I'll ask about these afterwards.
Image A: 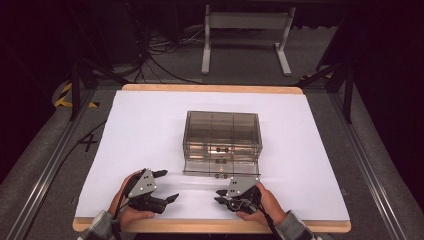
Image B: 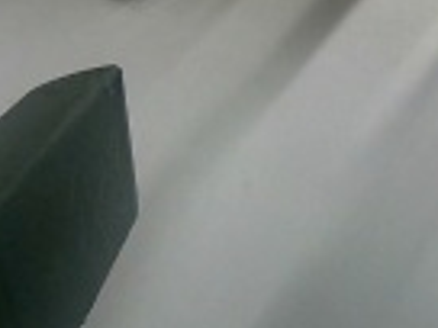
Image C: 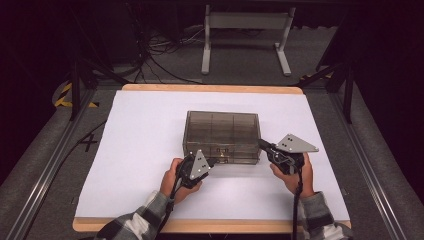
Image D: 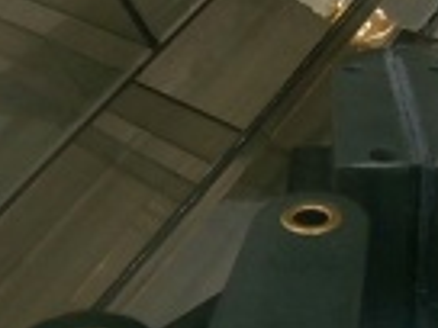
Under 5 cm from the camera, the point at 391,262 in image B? No
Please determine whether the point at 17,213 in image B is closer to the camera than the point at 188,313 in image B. Yes
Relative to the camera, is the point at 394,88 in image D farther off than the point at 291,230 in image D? Yes
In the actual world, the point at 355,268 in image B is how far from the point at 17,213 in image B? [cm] 6.8
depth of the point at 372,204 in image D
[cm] 7.8
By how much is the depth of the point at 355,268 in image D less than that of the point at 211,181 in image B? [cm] 7.8
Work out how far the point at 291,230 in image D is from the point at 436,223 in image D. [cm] 1.7
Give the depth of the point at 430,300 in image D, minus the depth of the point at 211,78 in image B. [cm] -8.0
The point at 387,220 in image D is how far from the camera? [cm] 7.8
